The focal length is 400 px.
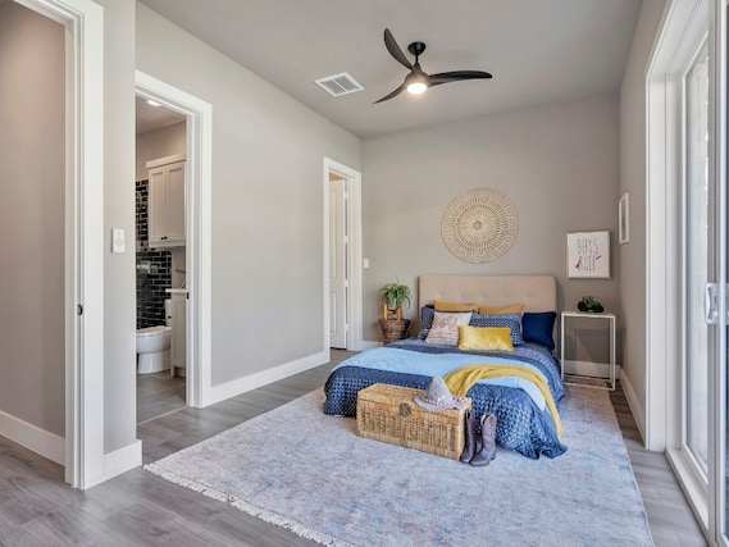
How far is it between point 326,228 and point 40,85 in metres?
2.87

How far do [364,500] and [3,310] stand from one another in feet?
8.83

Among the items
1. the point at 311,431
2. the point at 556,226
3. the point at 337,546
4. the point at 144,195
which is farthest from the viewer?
the point at 144,195

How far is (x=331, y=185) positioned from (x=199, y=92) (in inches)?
102

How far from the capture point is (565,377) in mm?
4161

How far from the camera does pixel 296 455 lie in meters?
2.39

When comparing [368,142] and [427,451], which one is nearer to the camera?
[427,451]

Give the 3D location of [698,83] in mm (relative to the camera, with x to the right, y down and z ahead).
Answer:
(1795, -1017, 2157)

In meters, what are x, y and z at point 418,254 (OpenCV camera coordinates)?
(0.69, -0.24, 5.15)

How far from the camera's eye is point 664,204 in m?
2.40

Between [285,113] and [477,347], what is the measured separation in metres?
3.02

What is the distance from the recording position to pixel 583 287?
425cm

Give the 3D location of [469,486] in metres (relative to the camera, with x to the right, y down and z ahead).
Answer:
(0.53, 1.07, 2.03)

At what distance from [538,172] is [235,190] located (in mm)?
3244

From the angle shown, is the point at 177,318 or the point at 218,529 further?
the point at 177,318

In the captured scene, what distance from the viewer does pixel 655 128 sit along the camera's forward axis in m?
2.46

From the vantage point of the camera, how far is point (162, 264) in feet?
17.3

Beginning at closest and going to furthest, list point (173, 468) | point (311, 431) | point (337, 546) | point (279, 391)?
point (337, 546)
point (173, 468)
point (311, 431)
point (279, 391)

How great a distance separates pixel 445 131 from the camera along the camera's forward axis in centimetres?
498

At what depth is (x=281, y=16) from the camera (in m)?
2.88

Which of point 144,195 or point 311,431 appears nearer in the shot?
point 311,431

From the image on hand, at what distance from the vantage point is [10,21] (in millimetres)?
2702

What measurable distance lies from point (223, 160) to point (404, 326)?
277cm
